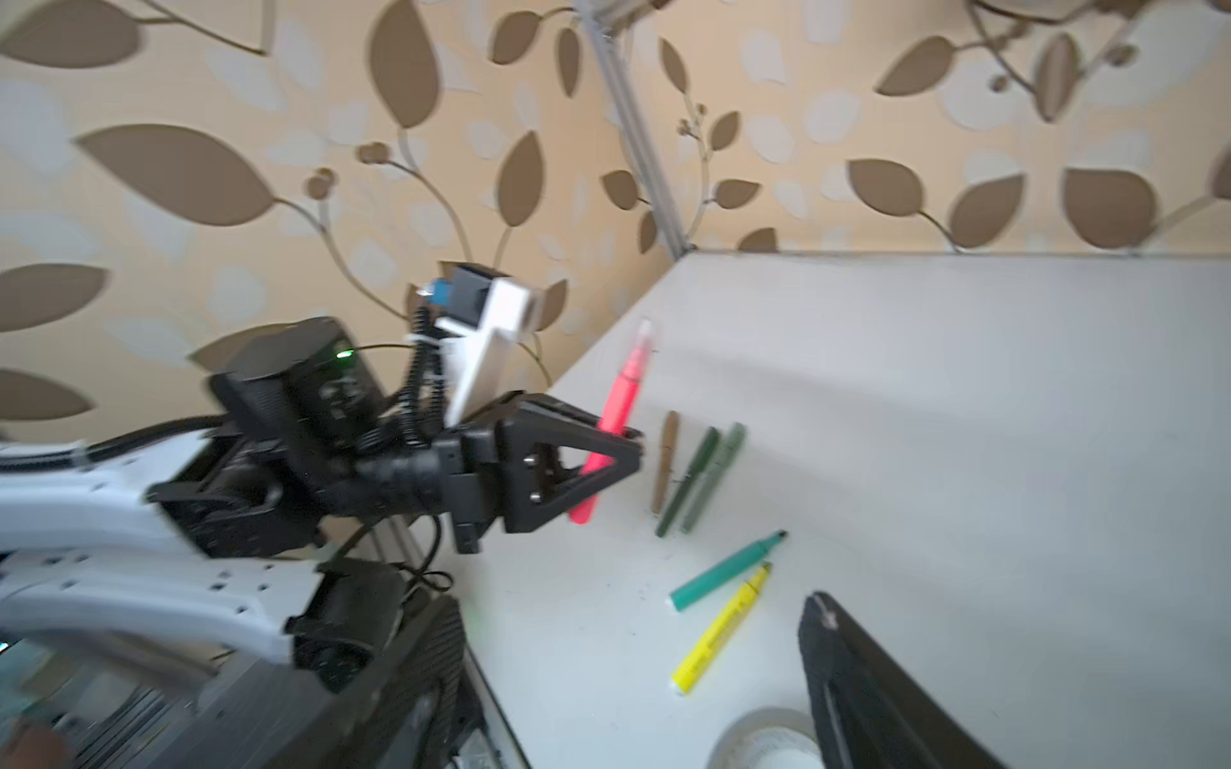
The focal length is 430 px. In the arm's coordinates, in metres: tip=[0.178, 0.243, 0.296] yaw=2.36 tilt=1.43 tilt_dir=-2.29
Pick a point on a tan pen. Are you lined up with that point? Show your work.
Tan pen: pixel (667, 460)
Spot straight below the gripper: below the picture
Offset right in the picture ≈ -0.068 m
Offset up in the picture ≈ 0.314 m
Picture right, in the arm's axes = (cos(yaw), sin(yaw)) = (cos(2.36), sin(2.36)) = (-0.710, 0.704)
Picture up, in the arm's axes = (-sin(yaw), cos(yaw)) = (-0.704, -0.710)
Move = offset right × picture right + offset up × picture up = -0.068 × (-0.710, 0.704) + 0.314 × (-0.704, -0.710) = (-0.173, -0.271) m
Target = tip + move = (0.178, 0.243) + (-0.173, -0.271) = (0.005, -0.028) m
Distance to move = √((-0.173)² + (-0.271)²) = 0.322 m
Lined up (within 0.02 m)? 0.322 ≥ 0.02, so no
